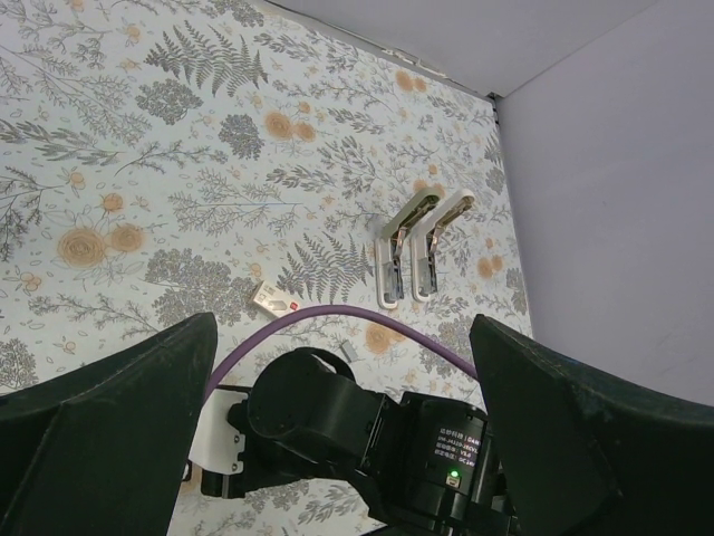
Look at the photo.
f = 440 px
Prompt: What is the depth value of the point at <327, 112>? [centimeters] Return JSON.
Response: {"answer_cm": 64}

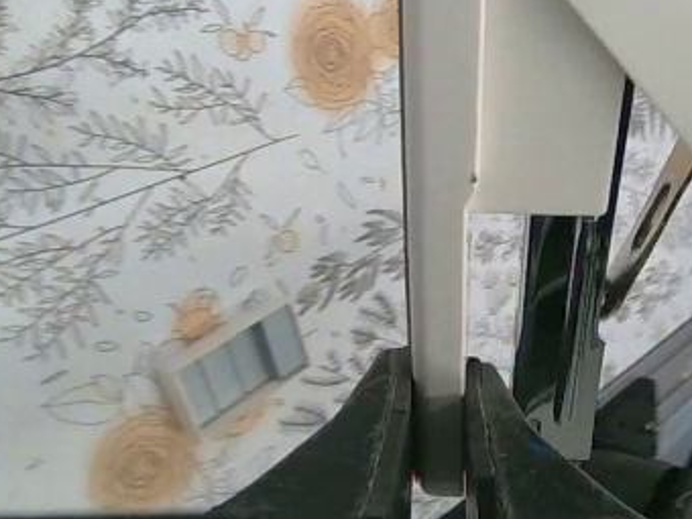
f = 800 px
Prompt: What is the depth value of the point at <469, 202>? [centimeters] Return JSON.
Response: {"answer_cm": 11}

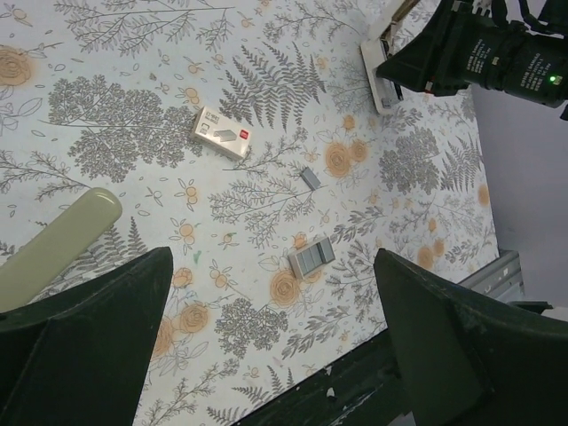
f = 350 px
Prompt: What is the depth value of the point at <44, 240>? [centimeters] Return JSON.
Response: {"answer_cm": 23}

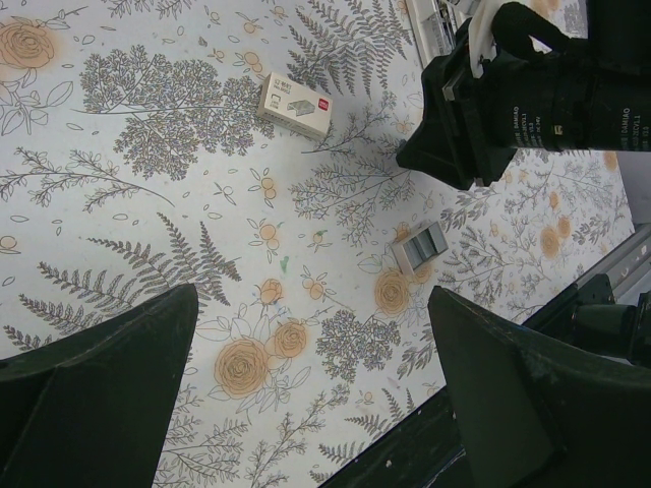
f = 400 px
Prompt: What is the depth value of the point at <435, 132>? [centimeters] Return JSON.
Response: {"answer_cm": 30}

